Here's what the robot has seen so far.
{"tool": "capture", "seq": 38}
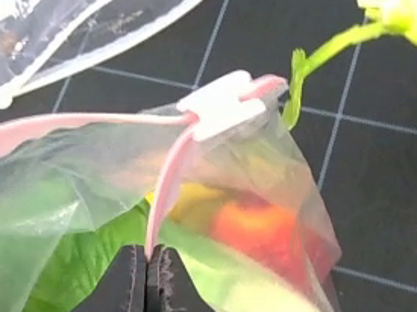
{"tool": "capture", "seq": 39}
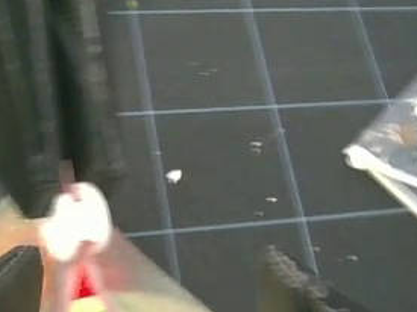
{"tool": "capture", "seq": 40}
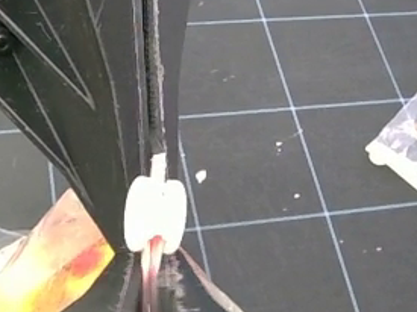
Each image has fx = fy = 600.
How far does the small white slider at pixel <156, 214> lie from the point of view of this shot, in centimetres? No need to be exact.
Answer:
Its depth is about 13 centimeters.
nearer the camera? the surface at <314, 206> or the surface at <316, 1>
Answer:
The surface at <314, 206> is in front.
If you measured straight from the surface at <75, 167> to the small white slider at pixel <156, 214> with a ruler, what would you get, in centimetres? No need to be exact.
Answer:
It's about 4 centimeters.
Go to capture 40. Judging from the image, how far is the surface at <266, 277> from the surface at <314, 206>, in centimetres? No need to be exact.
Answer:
~8 centimeters
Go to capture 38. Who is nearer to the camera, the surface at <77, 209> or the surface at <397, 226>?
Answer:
The surface at <77, 209>, I think.
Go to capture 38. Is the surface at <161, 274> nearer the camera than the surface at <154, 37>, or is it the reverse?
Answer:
The surface at <161, 274> is in front.
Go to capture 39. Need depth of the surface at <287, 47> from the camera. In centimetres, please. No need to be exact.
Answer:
Approximately 55 centimeters.
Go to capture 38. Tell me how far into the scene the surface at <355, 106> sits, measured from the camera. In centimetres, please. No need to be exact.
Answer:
Looks like 43 centimeters.
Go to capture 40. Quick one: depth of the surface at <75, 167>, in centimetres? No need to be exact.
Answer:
Close to 16 centimeters.
